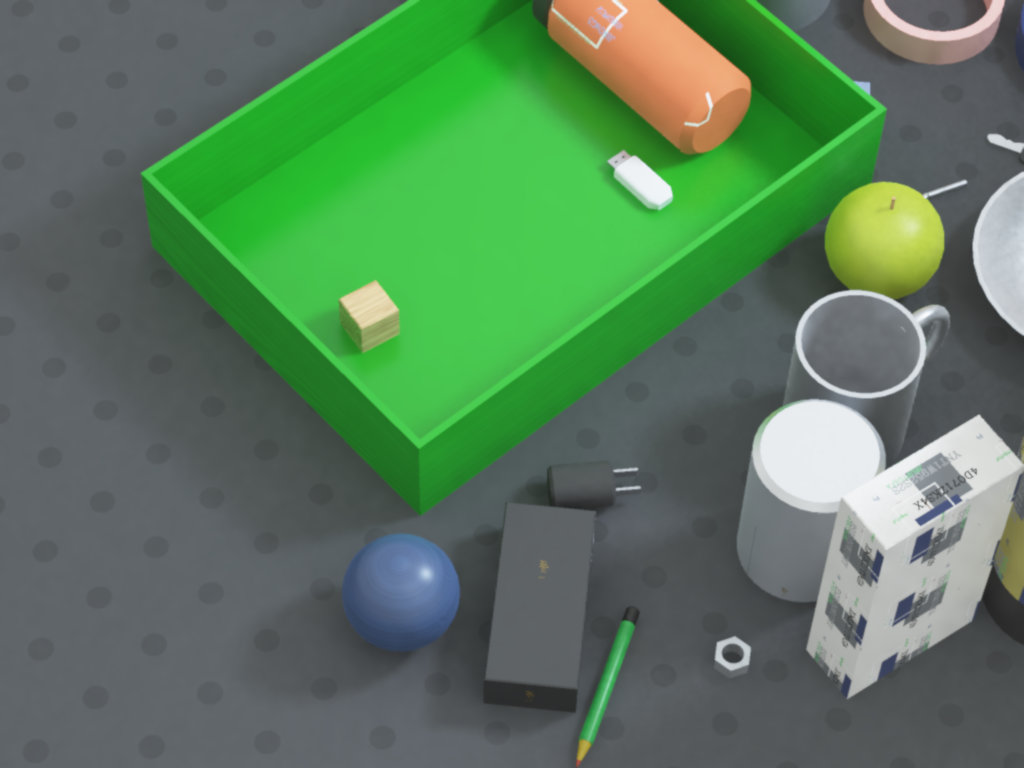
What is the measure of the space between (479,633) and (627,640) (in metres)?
0.09

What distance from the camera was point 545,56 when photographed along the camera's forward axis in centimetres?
181.5

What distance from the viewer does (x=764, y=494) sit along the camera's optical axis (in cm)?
152.1

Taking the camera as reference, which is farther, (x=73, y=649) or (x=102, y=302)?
(x=102, y=302)

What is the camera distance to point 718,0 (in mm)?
1776

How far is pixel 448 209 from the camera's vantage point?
174.4 cm

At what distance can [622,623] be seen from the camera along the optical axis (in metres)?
1.58

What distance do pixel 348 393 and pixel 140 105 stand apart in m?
0.30

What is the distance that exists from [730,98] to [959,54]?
0.18 meters

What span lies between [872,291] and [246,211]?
0.40 metres

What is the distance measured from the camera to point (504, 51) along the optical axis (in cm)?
181.7

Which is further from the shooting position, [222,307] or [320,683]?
[222,307]

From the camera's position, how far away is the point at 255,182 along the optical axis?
5.752 feet

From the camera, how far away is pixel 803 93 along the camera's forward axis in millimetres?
1760

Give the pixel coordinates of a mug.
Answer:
[865, 358]

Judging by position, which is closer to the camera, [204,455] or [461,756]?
[461,756]

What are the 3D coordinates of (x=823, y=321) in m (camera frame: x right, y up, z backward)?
(0.183, 0.037, -1.620)

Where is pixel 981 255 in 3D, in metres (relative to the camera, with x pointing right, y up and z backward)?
(0.291, 0.080, -1.704)

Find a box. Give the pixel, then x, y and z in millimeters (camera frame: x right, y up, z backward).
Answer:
(539, 607), at (16, -126, -1556)
